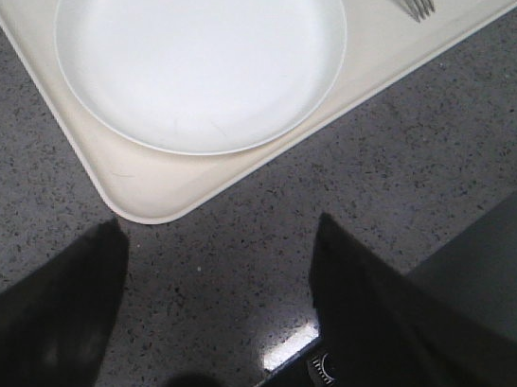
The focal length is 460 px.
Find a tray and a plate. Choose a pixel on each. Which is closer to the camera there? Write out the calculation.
Tray: pixel (152, 186), depth ≈ 27.5 cm
Plate: pixel (201, 49), depth ≈ 31.0 cm
Compare the depths: 27.5 < 31.0
Closer: tray
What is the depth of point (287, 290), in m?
0.26
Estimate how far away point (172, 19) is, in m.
0.32
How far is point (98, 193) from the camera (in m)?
0.27
